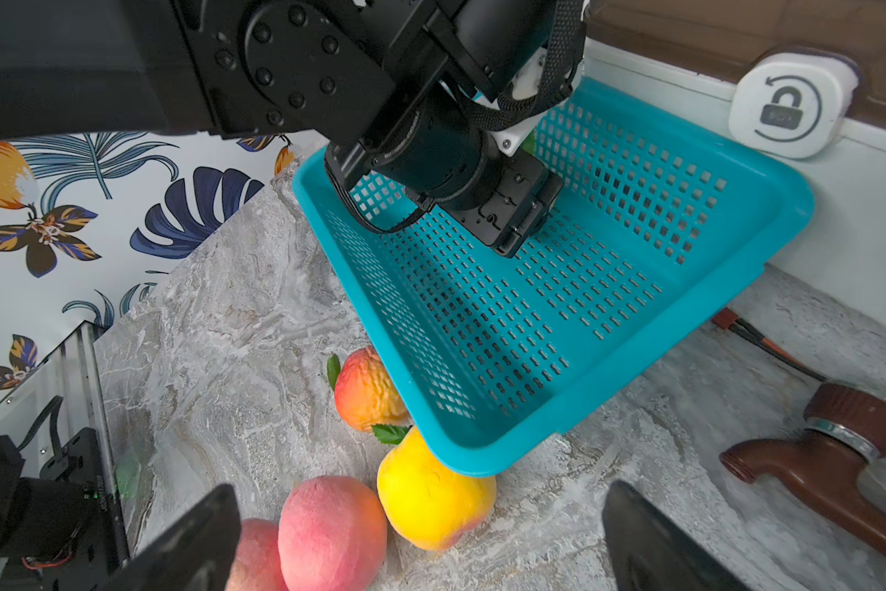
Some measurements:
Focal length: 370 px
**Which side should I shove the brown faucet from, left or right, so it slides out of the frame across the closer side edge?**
Left

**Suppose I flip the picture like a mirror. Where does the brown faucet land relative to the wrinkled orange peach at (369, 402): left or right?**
Left

